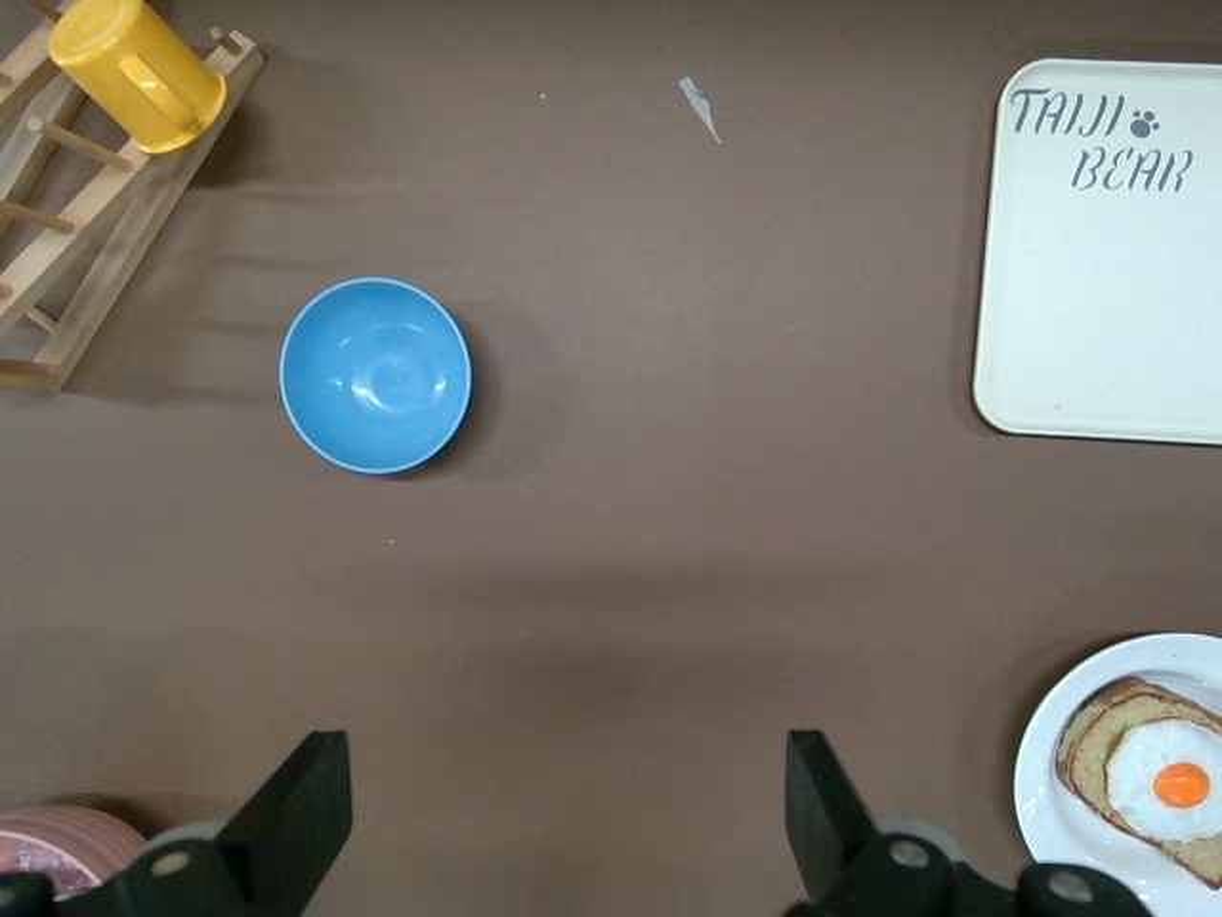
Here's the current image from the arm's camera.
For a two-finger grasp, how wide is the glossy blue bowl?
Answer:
approximately 0.133 meters
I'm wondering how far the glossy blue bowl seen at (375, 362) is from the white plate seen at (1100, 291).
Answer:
approximately 0.534 meters
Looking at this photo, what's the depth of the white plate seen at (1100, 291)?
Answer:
approximately 0.533 meters
